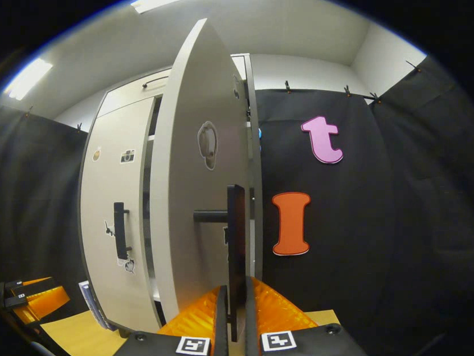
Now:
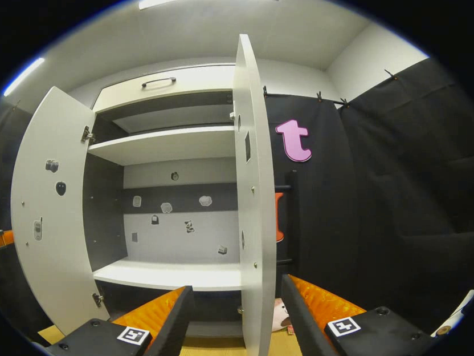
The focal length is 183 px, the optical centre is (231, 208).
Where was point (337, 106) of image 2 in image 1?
[368, 102]
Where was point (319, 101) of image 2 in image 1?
[348, 96]
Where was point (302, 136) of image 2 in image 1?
[331, 134]
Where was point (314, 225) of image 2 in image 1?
[344, 236]
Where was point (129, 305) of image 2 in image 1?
hidden
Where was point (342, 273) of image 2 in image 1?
[369, 291]
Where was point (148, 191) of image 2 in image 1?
hidden
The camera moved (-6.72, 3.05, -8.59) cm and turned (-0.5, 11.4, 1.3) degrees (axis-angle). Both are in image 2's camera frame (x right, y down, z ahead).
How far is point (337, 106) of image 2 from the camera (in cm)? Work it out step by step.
In image 1: (368, 102)
Lens distortion: too large to triangulate
Estimated depth ≈ 93.4 cm
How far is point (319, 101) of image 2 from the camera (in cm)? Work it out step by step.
In image 1: (348, 96)
Lens distortion: too large to triangulate
Estimated depth ≈ 90.8 cm
